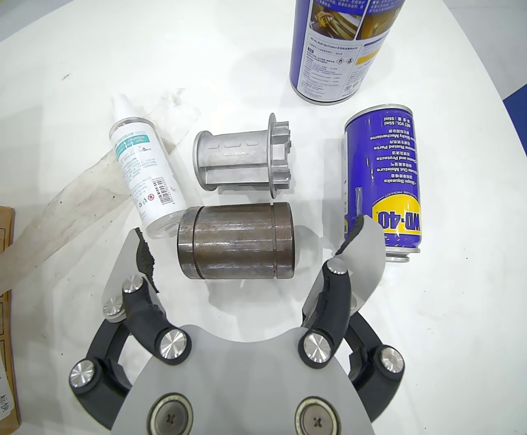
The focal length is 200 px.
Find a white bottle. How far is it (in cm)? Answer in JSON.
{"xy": [143, 172], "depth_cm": 14.8}
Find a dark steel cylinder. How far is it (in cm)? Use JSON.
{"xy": [235, 244], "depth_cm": 10.7}
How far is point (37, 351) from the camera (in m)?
0.176
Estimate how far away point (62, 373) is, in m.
0.170
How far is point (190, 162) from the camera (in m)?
0.181
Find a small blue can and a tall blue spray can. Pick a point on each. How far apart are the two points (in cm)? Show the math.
Small blue can: at (383, 181), depth: about 11.5 cm
Tall blue spray can: at (330, 50), depth: about 12.0 cm
Gap across the image: about 9.1 cm
Depth gap = 12.0 - 11.5 = 0.5 cm
Distance = sqrt(gap across the image^2 + depth gap^2) = sqrt(9.1^2 + 0.5^2) = 9.1 cm
